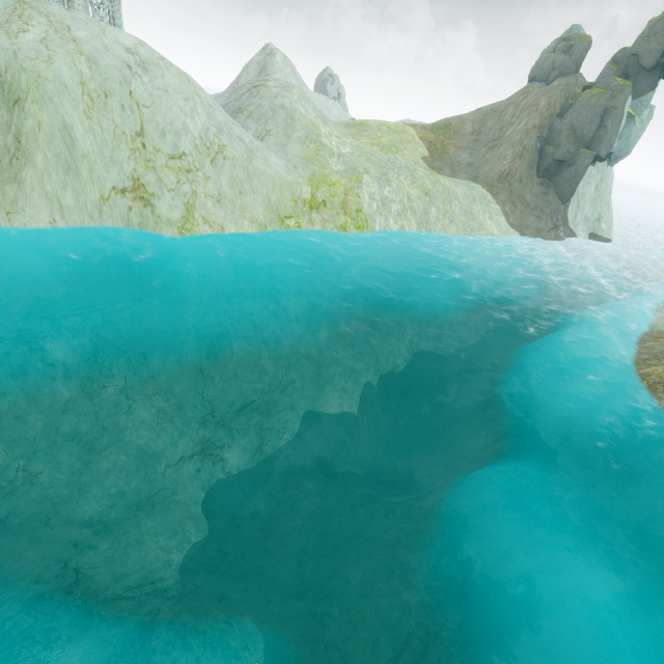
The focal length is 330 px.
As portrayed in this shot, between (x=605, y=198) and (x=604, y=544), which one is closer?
(x=604, y=544)

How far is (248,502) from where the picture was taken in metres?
14.5

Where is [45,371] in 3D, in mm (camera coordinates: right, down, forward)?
(-11577, 1612, 13398)

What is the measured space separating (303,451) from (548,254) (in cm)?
3372

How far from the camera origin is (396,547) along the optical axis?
37.7ft

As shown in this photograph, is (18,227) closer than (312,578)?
No

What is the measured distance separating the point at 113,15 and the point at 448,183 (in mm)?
40134

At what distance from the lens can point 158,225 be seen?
17.5 m

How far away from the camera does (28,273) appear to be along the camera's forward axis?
15.0m

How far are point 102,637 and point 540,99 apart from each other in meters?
51.9

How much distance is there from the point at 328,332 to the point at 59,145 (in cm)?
1586

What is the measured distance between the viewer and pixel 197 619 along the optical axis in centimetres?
850

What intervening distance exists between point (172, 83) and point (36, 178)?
8726 millimetres

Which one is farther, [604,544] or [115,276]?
[115,276]

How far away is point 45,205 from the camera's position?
50.9ft

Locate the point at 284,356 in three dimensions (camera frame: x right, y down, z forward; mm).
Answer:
(-2586, 1336, 18188)

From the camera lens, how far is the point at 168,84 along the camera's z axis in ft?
59.2

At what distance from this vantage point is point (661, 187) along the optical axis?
53.1 metres

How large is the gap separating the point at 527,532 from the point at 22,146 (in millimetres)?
24706

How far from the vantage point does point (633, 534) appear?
9227 millimetres

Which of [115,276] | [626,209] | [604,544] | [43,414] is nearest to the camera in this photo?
[604,544]

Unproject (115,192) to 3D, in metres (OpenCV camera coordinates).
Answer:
(-11.00, -7.09, 16.88)

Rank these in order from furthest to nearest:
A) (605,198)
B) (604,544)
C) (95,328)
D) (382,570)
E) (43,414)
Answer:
1. (605,198)
2. (95,328)
3. (43,414)
4. (382,570)
5. (604,544)
